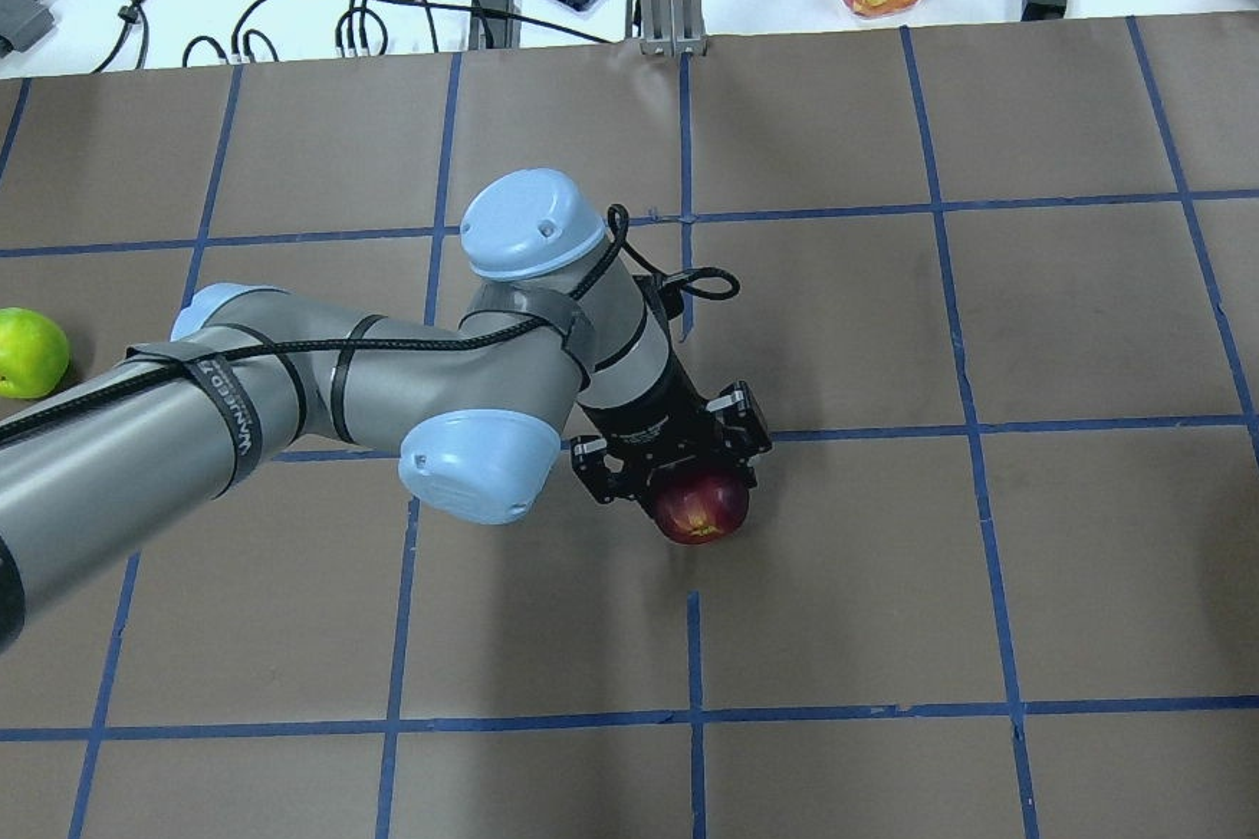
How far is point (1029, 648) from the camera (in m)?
0.796
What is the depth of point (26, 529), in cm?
37.2
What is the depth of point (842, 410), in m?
0.893
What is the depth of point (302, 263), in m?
0.987
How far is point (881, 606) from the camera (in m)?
0.809
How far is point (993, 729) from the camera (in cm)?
76.9
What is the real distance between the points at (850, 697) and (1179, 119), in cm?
66.9
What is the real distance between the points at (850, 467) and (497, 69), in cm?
58.4
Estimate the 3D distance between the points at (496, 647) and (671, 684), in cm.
14.7
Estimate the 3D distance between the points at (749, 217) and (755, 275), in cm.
7.0
